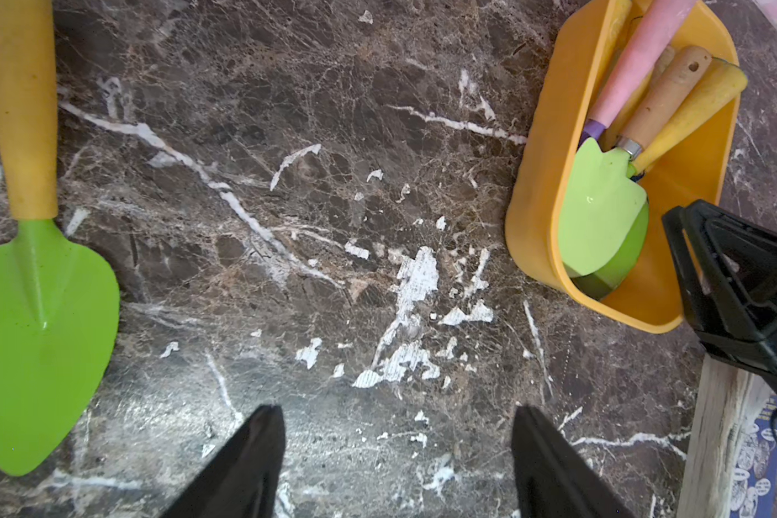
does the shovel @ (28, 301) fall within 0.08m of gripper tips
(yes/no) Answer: No
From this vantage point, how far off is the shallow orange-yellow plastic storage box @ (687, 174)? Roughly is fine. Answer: Approximately 0.32m
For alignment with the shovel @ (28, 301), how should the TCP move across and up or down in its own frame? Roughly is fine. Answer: Left by 0.18m; down by 0.03m
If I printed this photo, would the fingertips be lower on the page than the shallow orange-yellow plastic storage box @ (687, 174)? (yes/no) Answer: Yes
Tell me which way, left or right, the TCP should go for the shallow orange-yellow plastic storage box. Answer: Right
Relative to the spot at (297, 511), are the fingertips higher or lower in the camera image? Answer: Higher
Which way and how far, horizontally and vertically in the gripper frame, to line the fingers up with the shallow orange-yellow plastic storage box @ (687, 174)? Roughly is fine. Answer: Right by 0.25m; down by 0.03m
